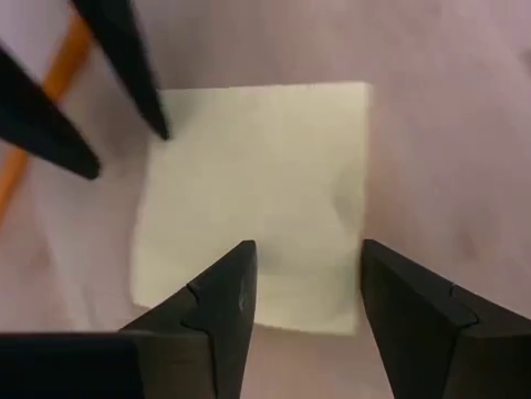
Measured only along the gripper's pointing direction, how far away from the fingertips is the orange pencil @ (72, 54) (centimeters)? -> about 5.7 cm
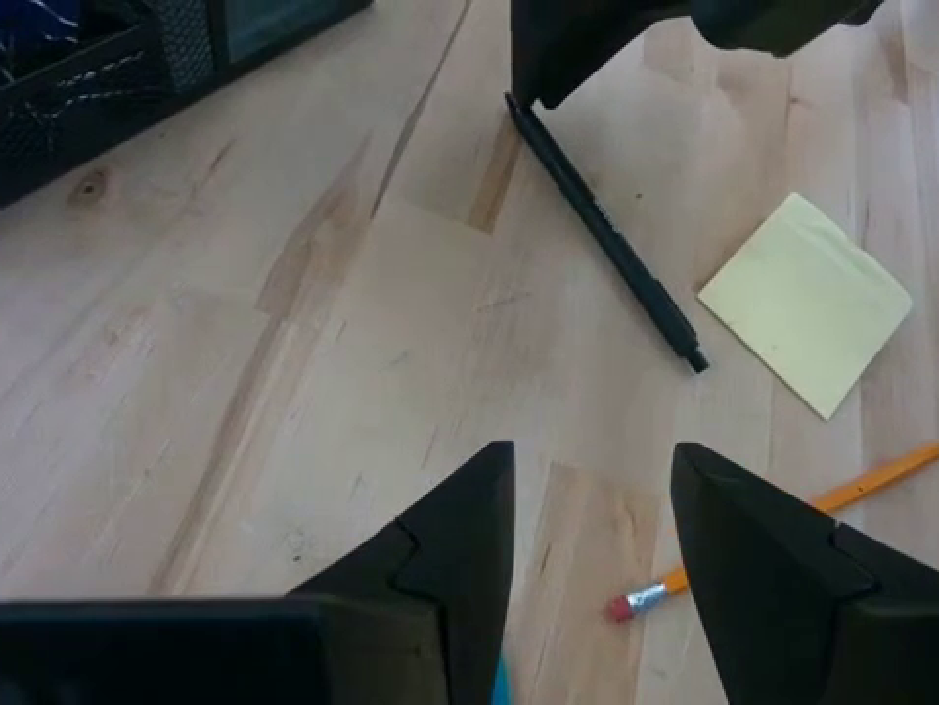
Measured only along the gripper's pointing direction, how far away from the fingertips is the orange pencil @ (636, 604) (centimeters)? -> about 7.1 cm
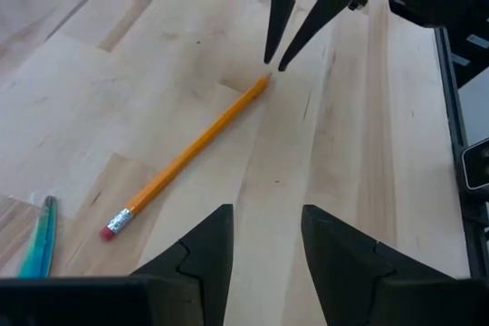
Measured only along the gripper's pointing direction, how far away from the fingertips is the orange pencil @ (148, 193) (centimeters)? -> about 6.8 cm
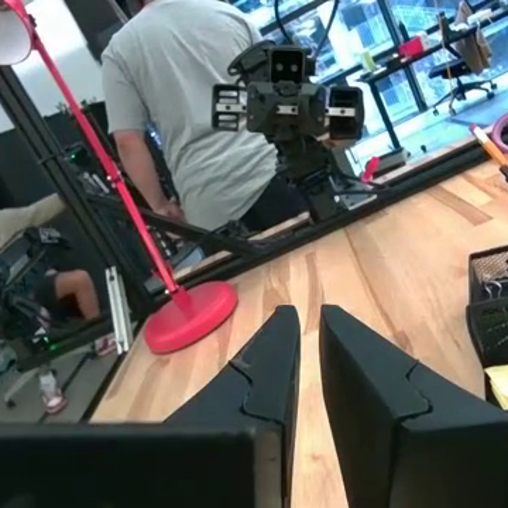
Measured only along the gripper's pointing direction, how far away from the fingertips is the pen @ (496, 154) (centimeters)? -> about 25.7 cm
